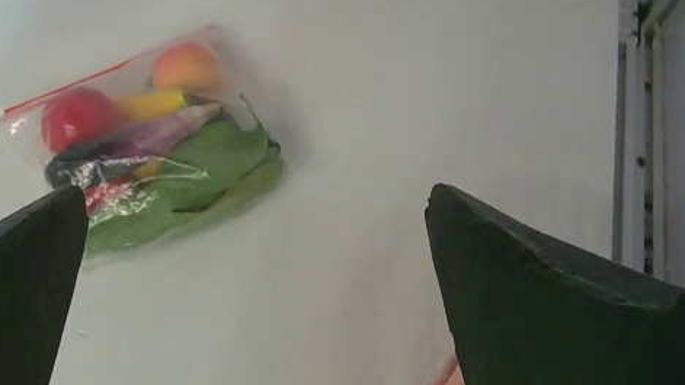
Forward gap along the tool axis between gripper tips and the bag at pixel (165, 148), in centimeters? Round it. Return JSON.
Answer:
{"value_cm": 23}
sideways offset the bag at pixel (165, 148) vs gripper
Give it in centimeters. Round it. Return JSON. Positive means left.
Answer:
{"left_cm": 9}
